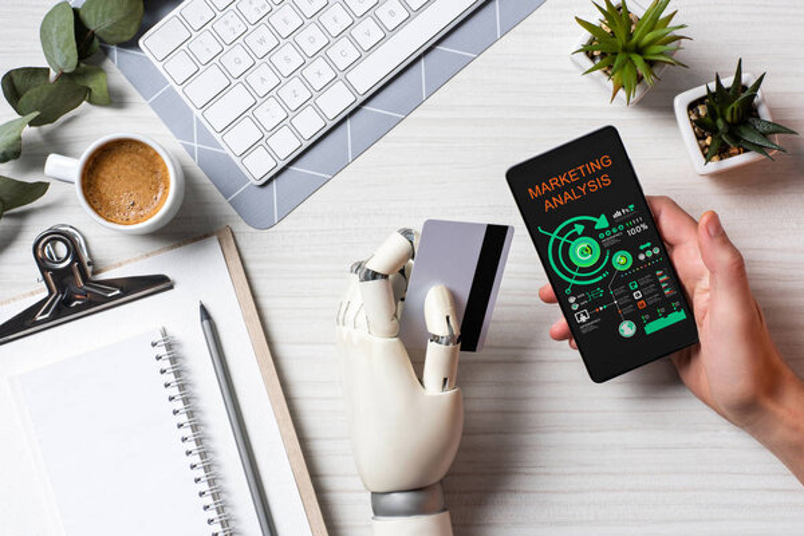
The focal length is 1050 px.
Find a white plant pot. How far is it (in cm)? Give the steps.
Pixel: (693, 141)
Endpoints: (706, 85), (724, 170)
Span in the image = √((724 - 706)² + (170 - 85)²) = 87 px
True span ≈ 5.2 cm
Depth = focal length · true span / span in the image = 1050 · 5.2 / 87 = 62.8 cm
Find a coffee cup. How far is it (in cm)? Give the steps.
Pixel: (123, 182)
Endpoints: (47, 160), (182, 198)
Span in the image = √((182 - 47)² + (198 - 160)²) = 140 px
True span ≈ 8.3 cm
Depth = focal length · true span / span in the image = 1050 · 8.3 / 140 = 62.2 cm
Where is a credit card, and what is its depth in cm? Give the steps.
Pixel: (457, 274)
Endpoints: (424, 347), (481, 224)
Span in the image = √((481 - 424)² + (347 - 224)²) = 136 px
True span ≈ 7.8 cm
Depth = focal length · true span / span in the image = 1050 · 7.8 / 136 = 60.2 cm
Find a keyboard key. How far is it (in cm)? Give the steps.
Pixel: (229, 107)
Endpoints: (209, 123), (249, 93)
Span in the image = √((249 - 209)² + (123 - 93)²) = 50 px
True span ≈ 3.1 cm
Depth = focal length · true span / span in the image = 1050 · 3.1 / 50 = 65.1 cm
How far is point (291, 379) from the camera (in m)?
0.640
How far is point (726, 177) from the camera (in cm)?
64.0
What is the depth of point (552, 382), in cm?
63.7
